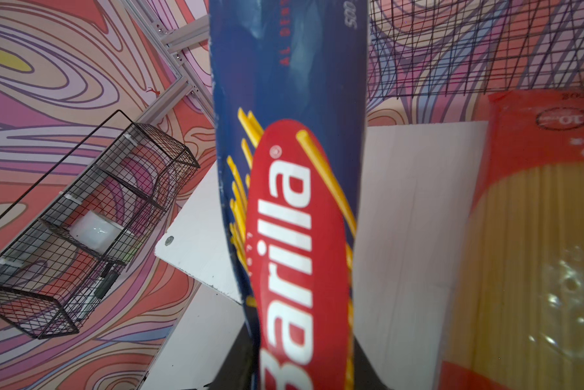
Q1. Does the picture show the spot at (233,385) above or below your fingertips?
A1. Below.

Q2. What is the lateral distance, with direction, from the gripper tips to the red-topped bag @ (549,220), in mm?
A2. 127 mm to the right.

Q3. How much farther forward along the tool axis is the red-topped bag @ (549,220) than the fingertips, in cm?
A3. 2.7 cm.

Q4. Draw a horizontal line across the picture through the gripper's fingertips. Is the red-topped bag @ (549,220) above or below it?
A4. Above.

